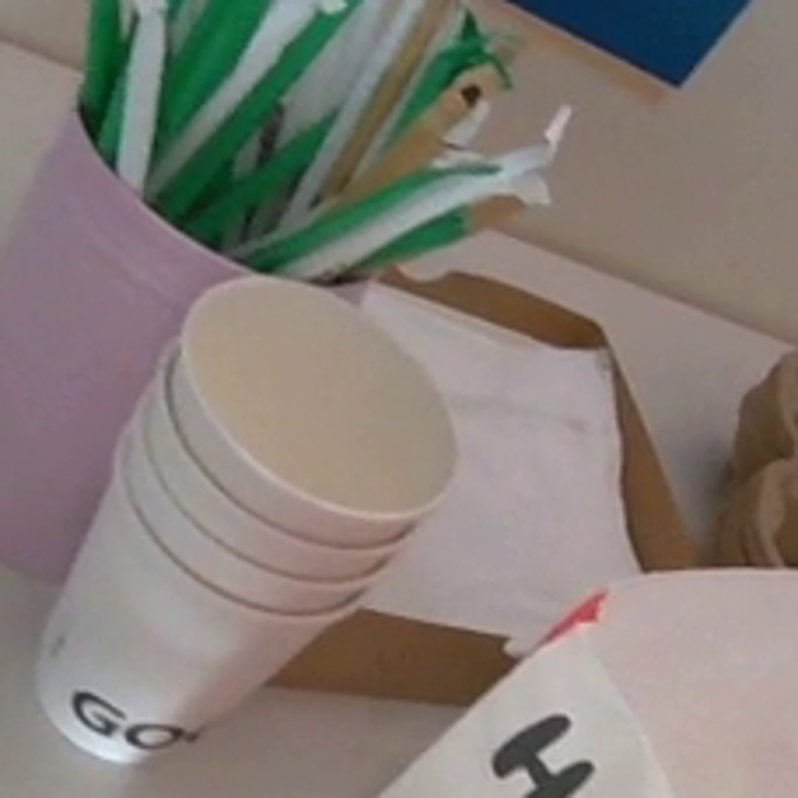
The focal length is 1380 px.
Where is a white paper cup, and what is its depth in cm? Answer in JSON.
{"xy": [313, 418], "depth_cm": 37.6}
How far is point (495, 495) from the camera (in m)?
0.617
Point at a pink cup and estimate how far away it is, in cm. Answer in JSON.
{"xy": [92, 285], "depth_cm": 40.6}
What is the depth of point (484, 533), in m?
0.598
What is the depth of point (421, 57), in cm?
43.0
